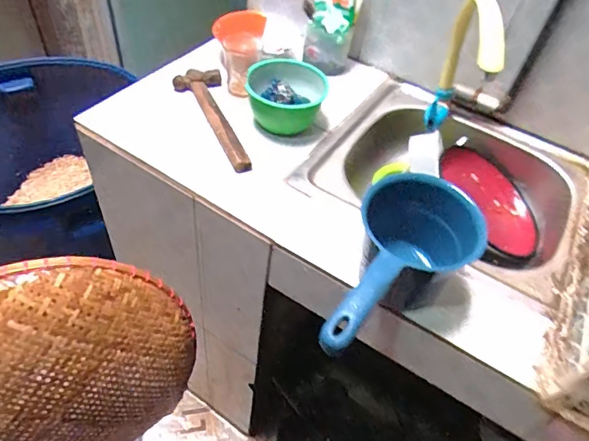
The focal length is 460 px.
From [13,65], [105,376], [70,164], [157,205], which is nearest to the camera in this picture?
[105,376]

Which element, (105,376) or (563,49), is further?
(563,49)

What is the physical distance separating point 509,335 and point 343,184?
33.5 centimetres

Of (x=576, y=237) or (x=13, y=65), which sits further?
(x=13, y=65)

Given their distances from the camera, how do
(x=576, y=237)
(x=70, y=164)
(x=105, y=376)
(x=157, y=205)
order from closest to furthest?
(x=105, y=376)
(x=576, y=237)
(x=157, y=205)
(x=70, y=164)

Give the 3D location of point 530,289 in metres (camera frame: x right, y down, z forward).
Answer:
(0.319, 0.093, 0.622)

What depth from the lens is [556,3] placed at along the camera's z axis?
691 millimetres

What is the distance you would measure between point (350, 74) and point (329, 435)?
0.976m

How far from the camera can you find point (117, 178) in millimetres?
764

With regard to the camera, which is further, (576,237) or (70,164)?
(70,164)

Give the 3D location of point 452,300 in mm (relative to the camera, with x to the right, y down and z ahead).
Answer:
(202, 102, 591)

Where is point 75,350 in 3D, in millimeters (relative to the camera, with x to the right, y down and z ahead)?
(-244, 145, 514)

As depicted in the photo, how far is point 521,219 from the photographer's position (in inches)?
32.91

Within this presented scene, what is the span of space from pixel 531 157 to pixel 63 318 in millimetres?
795

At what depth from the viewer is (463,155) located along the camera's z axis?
86.5cm

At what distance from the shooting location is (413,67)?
2.907ft

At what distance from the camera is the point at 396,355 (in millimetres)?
649

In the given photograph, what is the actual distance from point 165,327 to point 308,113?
41.5 cm

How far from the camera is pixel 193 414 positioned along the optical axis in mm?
1323

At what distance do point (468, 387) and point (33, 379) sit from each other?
52.6 centimetres

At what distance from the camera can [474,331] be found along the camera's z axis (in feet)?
1.874

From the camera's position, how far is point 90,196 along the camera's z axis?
3.261ft

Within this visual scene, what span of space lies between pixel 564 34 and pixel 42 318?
32.45 inches
